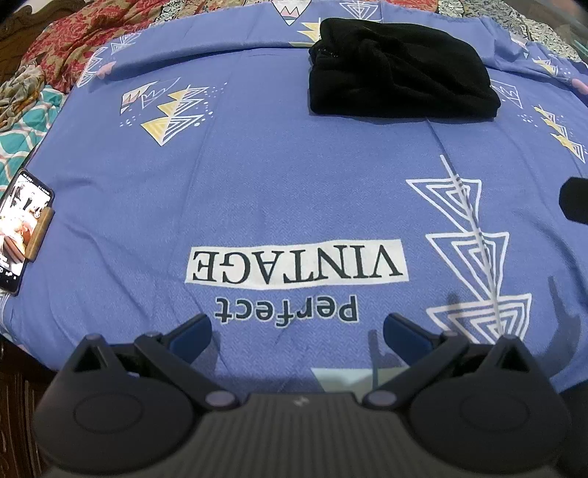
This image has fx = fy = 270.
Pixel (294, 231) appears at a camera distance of 21.1 cm.
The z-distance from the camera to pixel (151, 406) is 5.1 cm.
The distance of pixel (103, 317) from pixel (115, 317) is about 1.5 cm.
